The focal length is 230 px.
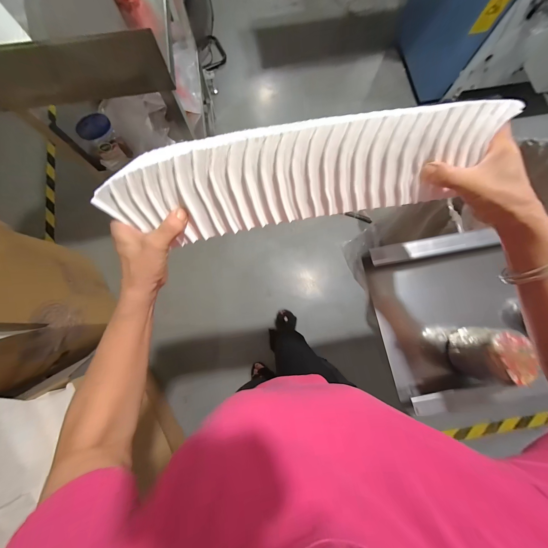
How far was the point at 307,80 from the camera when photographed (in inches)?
75.49

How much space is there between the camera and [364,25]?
5.441 feet

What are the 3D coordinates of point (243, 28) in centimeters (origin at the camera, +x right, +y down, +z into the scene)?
(-21.7, -174.6, 164.4)

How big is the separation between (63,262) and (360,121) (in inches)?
54.47

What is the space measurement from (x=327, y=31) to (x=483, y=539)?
2.535 meters

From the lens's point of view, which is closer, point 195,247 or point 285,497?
point 285,497

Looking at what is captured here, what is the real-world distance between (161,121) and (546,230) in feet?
4.356

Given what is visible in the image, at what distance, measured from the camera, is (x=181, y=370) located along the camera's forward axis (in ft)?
4.479

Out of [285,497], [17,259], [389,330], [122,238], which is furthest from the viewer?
[17,259]

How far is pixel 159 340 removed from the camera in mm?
1307

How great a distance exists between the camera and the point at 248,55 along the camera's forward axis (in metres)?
1.762

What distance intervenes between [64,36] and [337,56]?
5.953ft

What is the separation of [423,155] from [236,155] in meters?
0.213

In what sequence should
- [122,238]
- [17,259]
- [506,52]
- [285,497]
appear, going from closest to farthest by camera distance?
[285,497], [122,238], [17,259], [506,52]

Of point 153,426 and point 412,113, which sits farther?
point 153,426

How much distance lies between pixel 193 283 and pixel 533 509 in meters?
1.459

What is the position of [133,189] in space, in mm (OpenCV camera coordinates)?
(-154, -93, 255)

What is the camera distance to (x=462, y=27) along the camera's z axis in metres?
1.195

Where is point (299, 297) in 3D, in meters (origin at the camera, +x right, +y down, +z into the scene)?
(0.178, 0.163, 1.580)

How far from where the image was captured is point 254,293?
62.54 inches

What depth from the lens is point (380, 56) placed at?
5.652 feet

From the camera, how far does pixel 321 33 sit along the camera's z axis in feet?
5.656

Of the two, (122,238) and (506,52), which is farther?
(506,52)
